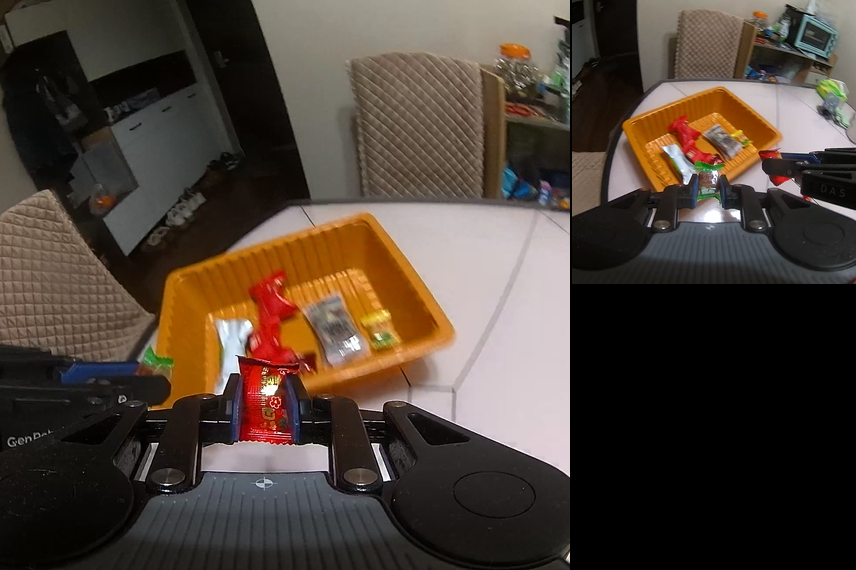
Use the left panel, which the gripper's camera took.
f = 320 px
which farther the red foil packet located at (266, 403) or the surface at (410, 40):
surface at (410, 40)
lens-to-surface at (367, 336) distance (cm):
34.2
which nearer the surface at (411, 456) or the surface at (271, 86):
surface at (411, 456)
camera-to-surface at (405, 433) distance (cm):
7.1
